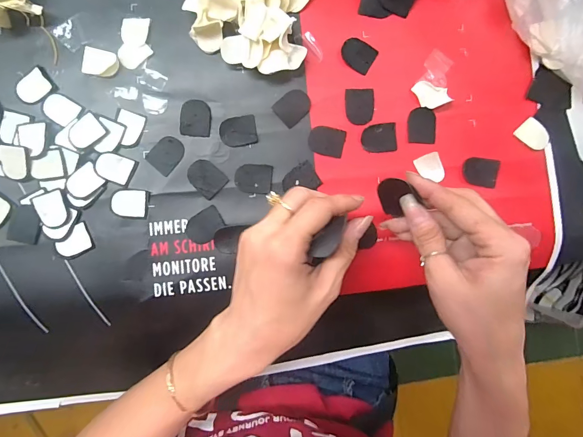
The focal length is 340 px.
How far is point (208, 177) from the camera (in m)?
0.314
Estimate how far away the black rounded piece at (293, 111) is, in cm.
32.0
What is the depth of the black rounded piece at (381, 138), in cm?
32.3
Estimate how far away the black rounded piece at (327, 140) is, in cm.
32.2
